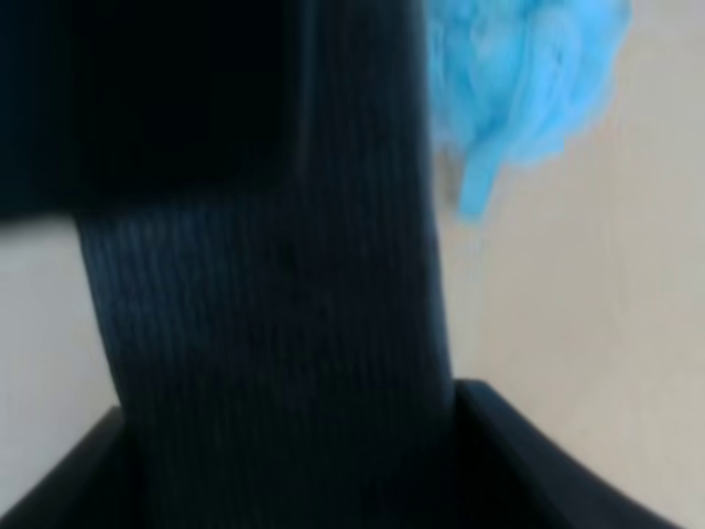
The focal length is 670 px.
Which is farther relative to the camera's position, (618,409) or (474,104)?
(618,409)

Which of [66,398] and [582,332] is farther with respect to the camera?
[582,332]

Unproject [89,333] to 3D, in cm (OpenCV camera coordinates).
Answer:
(-14.9, 3.0, 37.7)

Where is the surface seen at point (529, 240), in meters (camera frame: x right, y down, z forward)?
(0.118, -0.026, 0.469)

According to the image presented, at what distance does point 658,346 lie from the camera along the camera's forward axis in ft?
1.59

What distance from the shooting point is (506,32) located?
0.35 m

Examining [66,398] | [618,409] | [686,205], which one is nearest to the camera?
[66,398]

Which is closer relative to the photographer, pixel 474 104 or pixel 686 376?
pixel 474 104

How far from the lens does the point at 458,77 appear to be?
36.7 centimetres

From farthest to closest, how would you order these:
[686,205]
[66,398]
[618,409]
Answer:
[686,205], [618,409], [66,398]

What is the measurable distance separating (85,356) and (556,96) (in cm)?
29.3

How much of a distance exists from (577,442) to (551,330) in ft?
0.25

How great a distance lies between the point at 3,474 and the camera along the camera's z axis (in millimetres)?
354

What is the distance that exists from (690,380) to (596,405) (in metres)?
0.08

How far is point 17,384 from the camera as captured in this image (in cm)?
36.3

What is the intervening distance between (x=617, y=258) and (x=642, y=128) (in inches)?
4.18

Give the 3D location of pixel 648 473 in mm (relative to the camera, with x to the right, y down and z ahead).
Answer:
(196, 132, 463)

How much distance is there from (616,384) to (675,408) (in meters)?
0.05

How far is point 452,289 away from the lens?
0.45 metres

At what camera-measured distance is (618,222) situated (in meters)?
0.49

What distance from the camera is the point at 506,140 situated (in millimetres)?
384

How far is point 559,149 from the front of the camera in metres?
0.41

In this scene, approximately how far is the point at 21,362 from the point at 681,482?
0.43m
